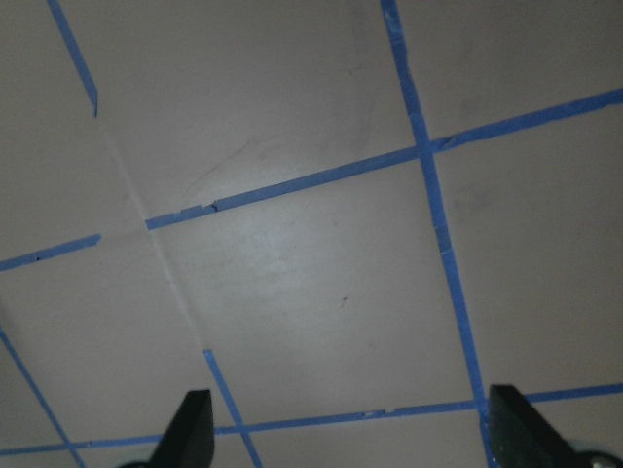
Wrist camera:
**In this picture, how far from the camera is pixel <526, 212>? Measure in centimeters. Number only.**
34.0

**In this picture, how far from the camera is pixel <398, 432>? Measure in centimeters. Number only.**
44.5

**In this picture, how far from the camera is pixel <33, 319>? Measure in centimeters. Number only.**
48.5

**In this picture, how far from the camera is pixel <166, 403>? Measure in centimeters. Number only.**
49.3

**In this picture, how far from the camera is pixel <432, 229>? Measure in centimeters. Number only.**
36.0

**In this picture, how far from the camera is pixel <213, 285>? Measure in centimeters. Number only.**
42.2

